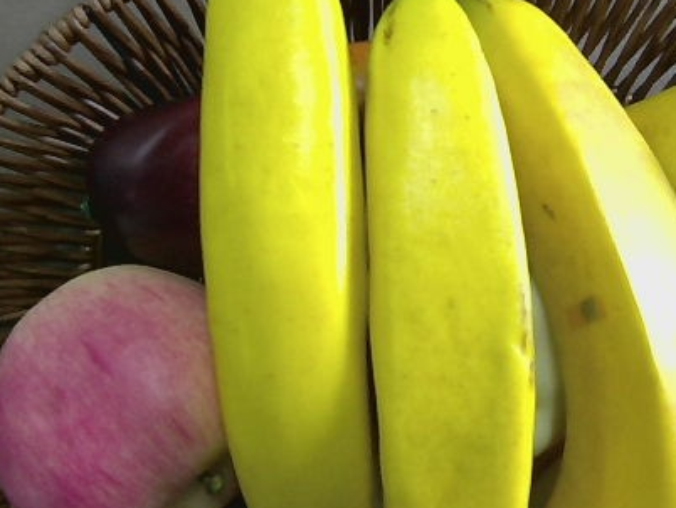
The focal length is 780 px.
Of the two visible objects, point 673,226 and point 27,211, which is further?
point 27,211

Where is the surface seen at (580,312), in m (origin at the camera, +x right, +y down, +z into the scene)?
(0.060, 0.014, 0.192)

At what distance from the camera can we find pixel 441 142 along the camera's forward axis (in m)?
0.181

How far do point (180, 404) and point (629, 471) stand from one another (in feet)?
0.363

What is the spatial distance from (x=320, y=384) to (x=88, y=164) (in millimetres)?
106

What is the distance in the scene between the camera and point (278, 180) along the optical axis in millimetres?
178

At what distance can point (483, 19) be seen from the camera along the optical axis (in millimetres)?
213

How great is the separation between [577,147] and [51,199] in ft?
0.555

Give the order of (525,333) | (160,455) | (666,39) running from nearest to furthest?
(525,333)
(160,455)
(666,39)

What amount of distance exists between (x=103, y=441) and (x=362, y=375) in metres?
0.069

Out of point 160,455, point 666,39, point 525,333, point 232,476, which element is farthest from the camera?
point 666,39

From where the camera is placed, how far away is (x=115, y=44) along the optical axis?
239mm

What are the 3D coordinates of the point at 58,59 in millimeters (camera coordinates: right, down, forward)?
(-85, -59, 234)

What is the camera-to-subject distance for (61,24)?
0.229m

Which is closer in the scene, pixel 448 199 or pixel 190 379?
pixel 448 199

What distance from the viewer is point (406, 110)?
0.184m

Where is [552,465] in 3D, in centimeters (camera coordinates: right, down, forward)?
(5.7, 5.6, 20.9)

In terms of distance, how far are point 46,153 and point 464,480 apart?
0.548ft

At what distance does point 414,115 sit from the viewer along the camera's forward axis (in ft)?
0.602

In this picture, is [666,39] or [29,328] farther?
[666,39]

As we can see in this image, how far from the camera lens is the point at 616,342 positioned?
0.186m

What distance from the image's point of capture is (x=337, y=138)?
0.182 metres

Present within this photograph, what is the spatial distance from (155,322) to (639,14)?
177mm
